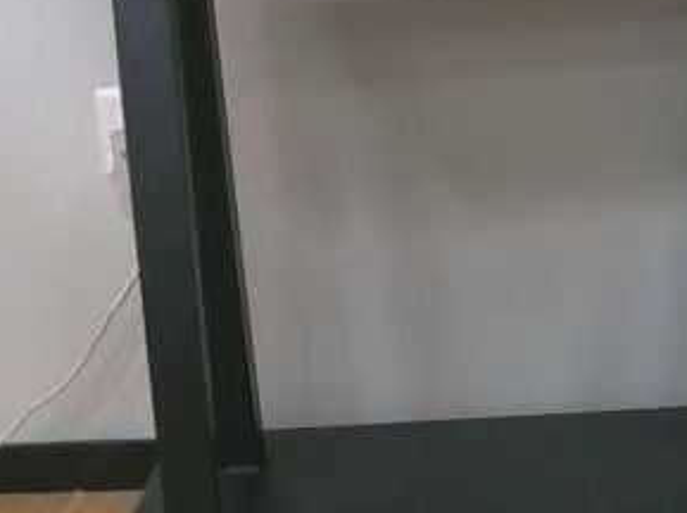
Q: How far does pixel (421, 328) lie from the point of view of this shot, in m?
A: about 0.962 m
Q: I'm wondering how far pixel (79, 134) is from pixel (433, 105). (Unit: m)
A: about 0.349 m
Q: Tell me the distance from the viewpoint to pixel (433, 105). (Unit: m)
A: about 0.907 m
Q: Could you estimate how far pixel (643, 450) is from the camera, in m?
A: about 0.841 m
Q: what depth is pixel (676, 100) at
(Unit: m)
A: about 0.887 m
